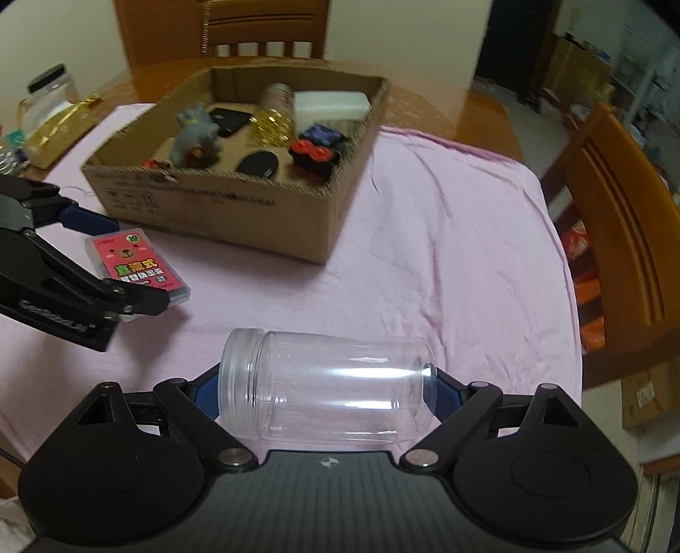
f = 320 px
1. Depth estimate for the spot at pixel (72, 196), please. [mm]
301 mm
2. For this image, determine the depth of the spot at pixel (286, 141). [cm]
31.4 cm
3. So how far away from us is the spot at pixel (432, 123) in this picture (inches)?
15.4 in
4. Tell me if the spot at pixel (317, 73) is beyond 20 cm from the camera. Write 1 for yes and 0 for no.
1
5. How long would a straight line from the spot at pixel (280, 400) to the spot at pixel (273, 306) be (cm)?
12.6 cm
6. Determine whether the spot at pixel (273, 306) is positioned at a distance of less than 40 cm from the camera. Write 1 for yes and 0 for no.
1
